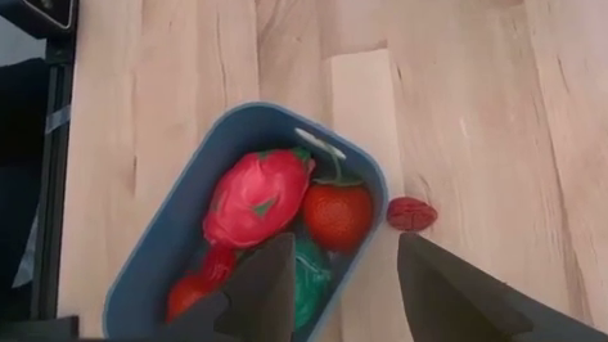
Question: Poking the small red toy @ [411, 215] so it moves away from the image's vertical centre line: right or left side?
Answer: Left

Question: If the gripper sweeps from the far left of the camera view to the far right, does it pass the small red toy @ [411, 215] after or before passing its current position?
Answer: After

